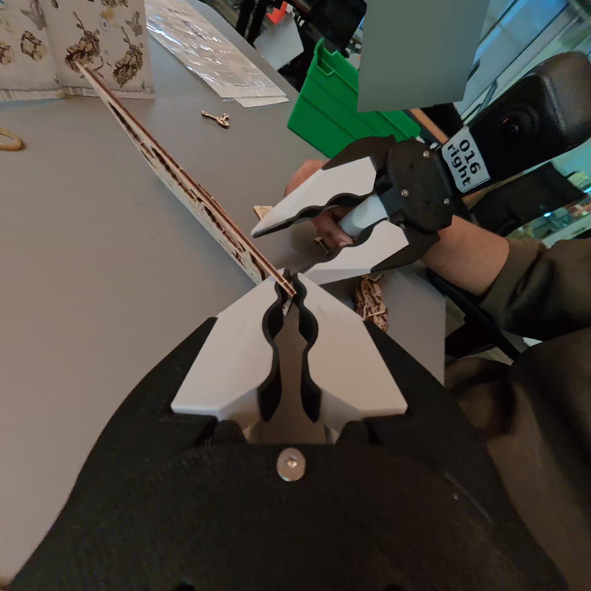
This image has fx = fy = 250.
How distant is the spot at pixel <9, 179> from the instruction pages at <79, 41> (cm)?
14.0
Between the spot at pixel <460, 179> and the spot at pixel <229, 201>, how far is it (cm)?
19.9
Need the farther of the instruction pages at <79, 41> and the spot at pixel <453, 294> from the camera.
spot at pixel <453, 294>
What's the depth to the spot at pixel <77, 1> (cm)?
18.6
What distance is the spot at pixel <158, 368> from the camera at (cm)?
7.5
